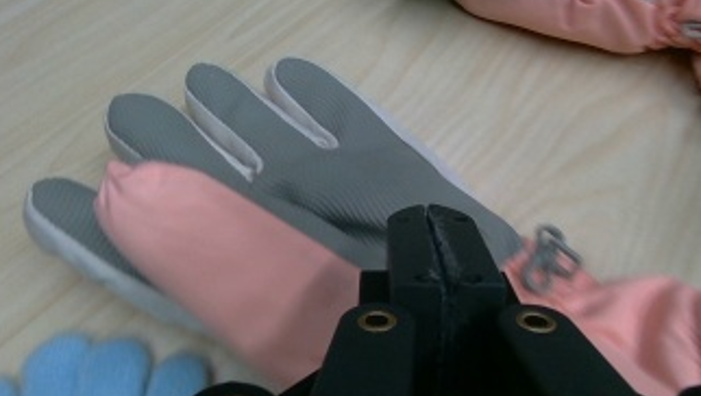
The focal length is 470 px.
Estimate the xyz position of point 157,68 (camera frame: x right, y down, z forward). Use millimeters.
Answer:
(-90, -61, 231)

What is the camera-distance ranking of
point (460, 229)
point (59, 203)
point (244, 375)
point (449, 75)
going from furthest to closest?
point (449, 75), point (59, 203), point (244, 375), point (460, 229)

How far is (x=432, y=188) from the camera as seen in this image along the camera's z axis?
0.588ft

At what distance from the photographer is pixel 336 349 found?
0.066 metres

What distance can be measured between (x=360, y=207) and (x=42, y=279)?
117 mm

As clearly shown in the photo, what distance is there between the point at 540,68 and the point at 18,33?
0.256 meters

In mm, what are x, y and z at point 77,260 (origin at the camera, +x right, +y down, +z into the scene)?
(-94, 22, 169)

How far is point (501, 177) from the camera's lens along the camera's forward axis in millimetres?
193

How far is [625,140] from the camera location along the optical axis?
0.201m

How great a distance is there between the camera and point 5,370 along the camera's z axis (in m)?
0.159

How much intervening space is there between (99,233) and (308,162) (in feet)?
0.257

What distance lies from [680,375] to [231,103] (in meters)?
0.189

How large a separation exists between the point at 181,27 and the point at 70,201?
11.2 centimetres

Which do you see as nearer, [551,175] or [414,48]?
[551,175]

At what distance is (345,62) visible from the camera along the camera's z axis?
0.232m

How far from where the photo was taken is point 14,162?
204 mm

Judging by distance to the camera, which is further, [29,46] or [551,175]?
[29,46]

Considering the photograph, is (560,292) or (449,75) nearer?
(560,292)

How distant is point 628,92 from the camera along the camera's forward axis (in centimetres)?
21.7

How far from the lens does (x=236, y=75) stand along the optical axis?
22.8 centimetres

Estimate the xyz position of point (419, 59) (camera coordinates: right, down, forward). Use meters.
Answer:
(0.034, -0.067, 0.231)

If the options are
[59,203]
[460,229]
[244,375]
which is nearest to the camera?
[460,229]
